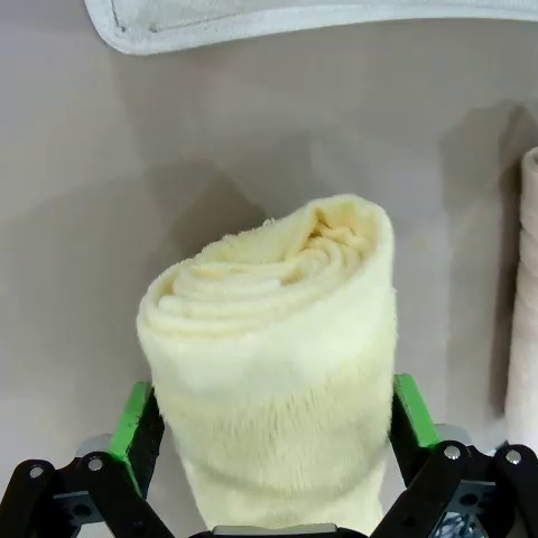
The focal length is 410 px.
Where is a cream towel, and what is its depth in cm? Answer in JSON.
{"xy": [266, 333], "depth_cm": 9.2}
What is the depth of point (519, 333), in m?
0.214
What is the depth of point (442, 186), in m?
0.177
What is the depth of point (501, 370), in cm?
24.3
